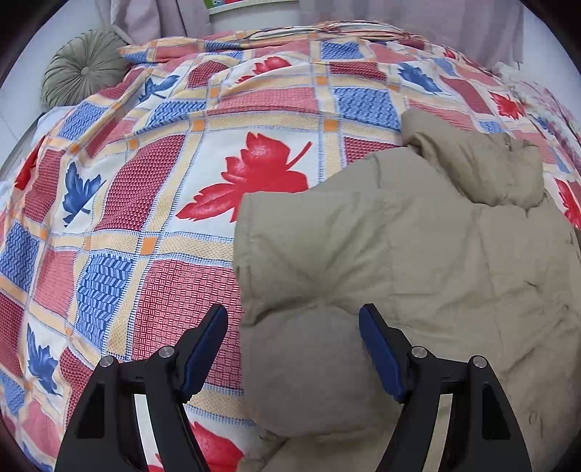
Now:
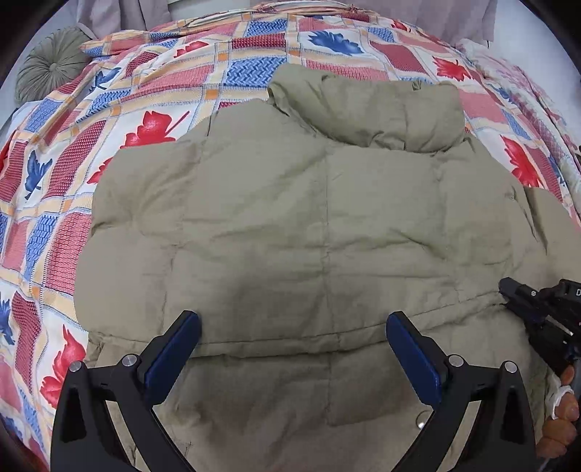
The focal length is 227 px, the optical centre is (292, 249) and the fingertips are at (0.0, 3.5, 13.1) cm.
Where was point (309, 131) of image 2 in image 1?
[461, 194]
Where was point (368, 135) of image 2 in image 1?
[499, 200]
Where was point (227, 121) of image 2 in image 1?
[394, 173]
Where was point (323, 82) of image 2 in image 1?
[469, 146]
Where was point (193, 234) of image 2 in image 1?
[411, 309]
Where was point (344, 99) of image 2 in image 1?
[487, 167]
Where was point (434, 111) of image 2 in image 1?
[532, 175]
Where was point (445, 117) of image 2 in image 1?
[537, 180]
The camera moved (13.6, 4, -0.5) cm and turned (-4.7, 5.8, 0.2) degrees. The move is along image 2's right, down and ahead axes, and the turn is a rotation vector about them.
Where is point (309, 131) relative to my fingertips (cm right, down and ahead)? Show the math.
In image 1: (461, 194)
Lens distortion: too large to triangulate
Depth ≈ 19.2 cm
Right of the camera ≈ 1.7 cm
Down from the camera ≈ -11.1 cm
From the fingertips = (right, down, depth) - fingertips = (1.7, -11.1, 19.2) - (0.0, 3.5, 13.1) = (1.7, -14.6, 6.1) cm
Between the fingers? no
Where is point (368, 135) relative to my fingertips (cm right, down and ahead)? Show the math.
In image 1: (499, 200)
Lens distortion: too large to triangulate
Depth ≈ 18.4 cm
Right of the camera ≈ 7.1 cm
Down from the camera ≈ -10.7 cm
From the fingertips = (right, down, depth) - fingertips = (7.1, -10.7, 18.4) - (0.0, 3.5, 13.1) = (7.1, -14.2, 5.3) cm
Between the fingers? no
